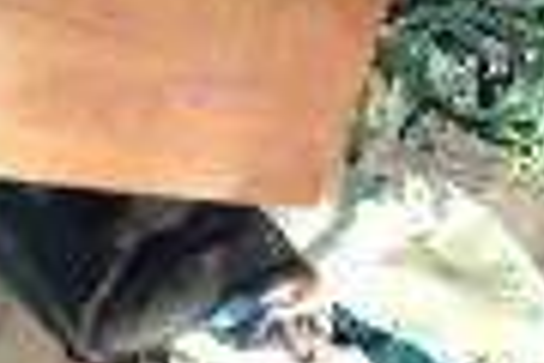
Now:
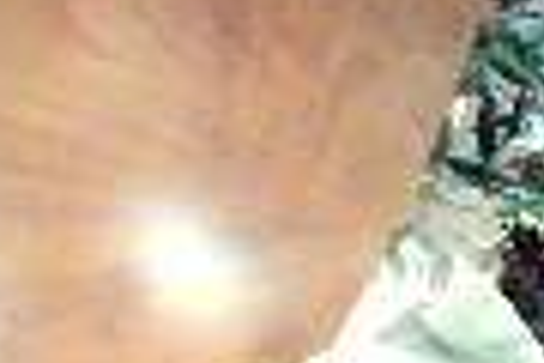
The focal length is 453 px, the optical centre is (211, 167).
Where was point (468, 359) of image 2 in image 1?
[469, 280]
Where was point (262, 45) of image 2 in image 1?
out of view
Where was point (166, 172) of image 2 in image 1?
[179, 31]
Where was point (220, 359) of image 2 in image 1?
[221, 168]
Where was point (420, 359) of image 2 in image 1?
[425, 279]
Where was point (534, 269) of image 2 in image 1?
out of view
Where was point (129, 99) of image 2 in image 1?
out of view
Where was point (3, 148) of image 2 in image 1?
[110, 7]
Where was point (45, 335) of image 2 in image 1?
[121, 106]
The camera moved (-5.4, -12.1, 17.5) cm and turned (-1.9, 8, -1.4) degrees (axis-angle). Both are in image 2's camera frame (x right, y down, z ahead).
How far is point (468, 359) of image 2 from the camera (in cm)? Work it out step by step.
In image 1: (469, 280)
Lens distortion: too large to triangulate
Depth by eye ≈ 62.8 cm
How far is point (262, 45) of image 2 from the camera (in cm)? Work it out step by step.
In image 1: out of view, so can't triangulate
Depth by eye ≈ 16.8 cm
